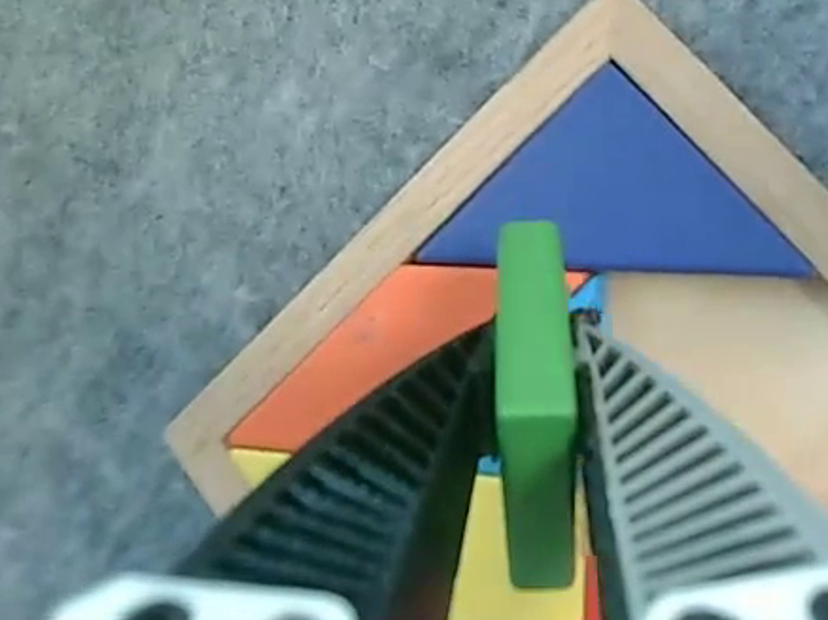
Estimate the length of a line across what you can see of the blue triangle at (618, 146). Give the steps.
Actual size ≈ 3.3 cm
Edge pixels: (615, 268), (621, 70)
Size in the image = sqrt((621 - 615)^2 + (268 - 70)^2) = 198 px
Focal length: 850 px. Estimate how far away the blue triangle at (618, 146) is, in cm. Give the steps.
Distance = focal length * actual size / size in the image = 850 * 3.3 / 198 = 14.2 cm
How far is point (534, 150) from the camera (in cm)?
14.5
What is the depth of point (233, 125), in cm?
17.3
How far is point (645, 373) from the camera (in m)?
0.113
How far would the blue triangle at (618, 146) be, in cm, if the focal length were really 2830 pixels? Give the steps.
Distance = focal length * actual size / size in the image = 2830 * 3.3 / 198 = 47.2 cm
